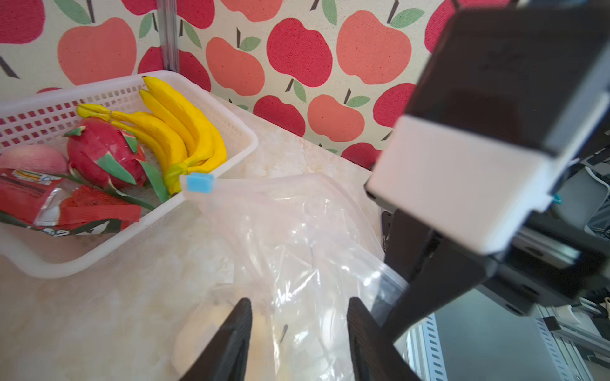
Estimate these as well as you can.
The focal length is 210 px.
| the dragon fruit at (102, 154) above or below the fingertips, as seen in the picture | Above |
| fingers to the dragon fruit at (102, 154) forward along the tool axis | 24.1 centimetres |
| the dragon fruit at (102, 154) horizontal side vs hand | Left |
